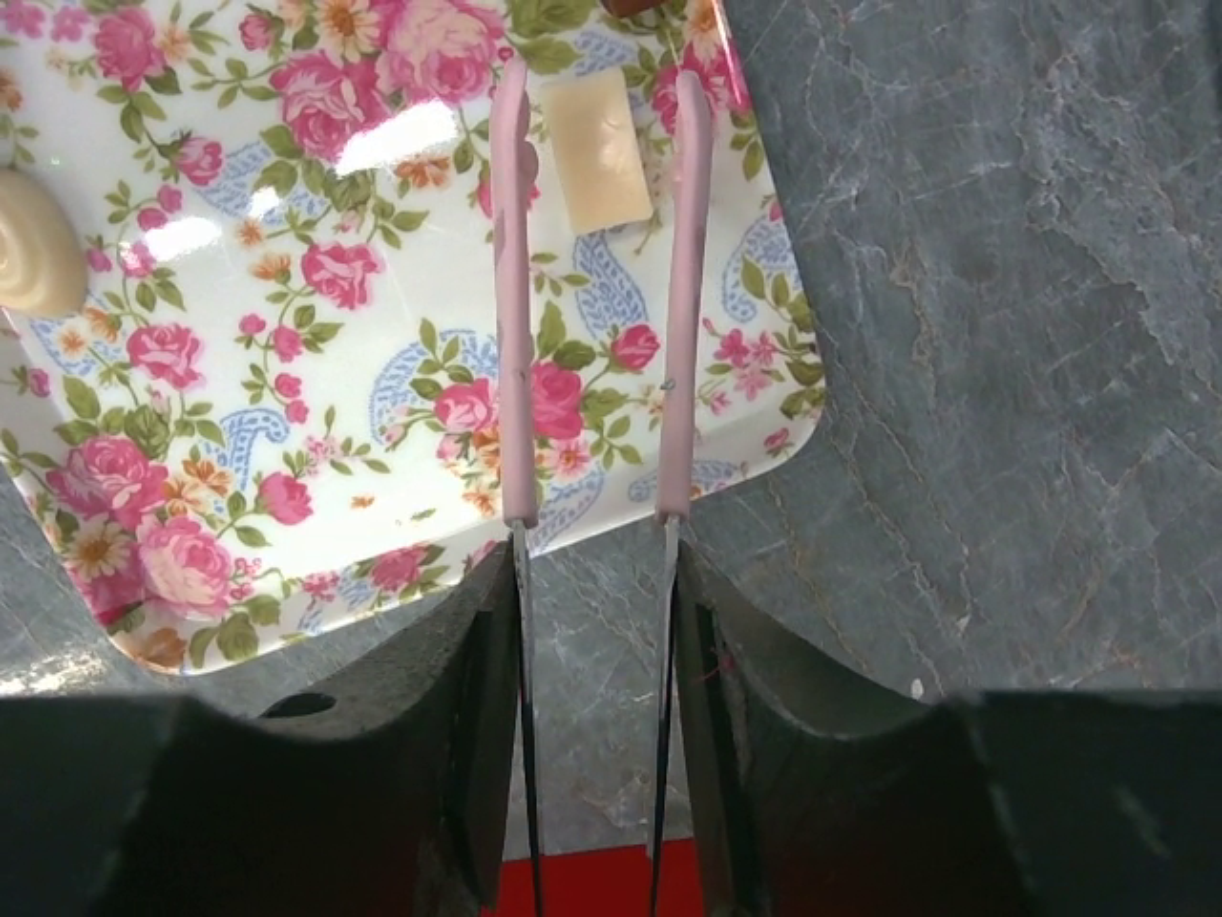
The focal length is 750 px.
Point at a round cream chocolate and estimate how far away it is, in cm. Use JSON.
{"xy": [35, 237], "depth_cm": 18.3}
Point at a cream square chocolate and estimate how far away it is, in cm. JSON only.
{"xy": [602, 149], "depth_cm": 18.8}
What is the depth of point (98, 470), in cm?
20.9
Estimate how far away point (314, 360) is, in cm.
20.5
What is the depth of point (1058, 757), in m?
0.032
